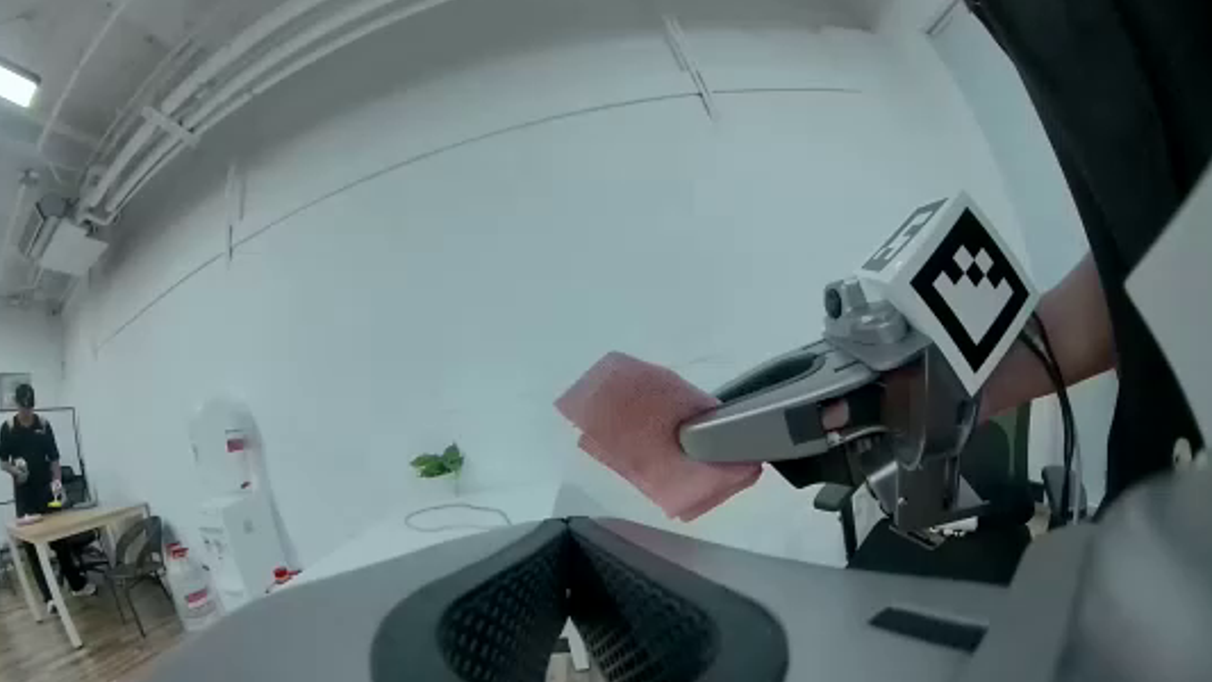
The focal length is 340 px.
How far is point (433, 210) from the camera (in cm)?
133.7
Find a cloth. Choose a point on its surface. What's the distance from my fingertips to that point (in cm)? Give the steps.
Where the fingertips would meet: pixel (581, 514), depth ≈ 11.0 cm
Cloth: pixel (631, 408), depth ≈ 20.1 cm
Forward = object depth − fingertip depth = 20.1 − 11.0 = 9.1 cm
Right of the fingertips ≈ 3.6 cm
Down from the fingertips ≈ -2.3 cm
Straight-line distance = √(forward² + right² + down²) = √(9.1² + 3.6² + (-2.3)²) = 10.1 cm
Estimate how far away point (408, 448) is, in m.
1.286
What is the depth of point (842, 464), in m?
0.169
